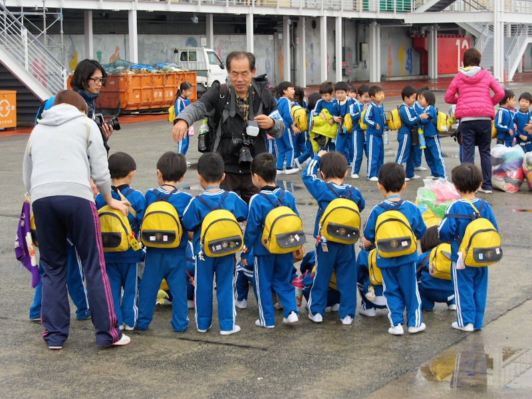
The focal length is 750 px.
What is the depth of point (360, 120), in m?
12.062
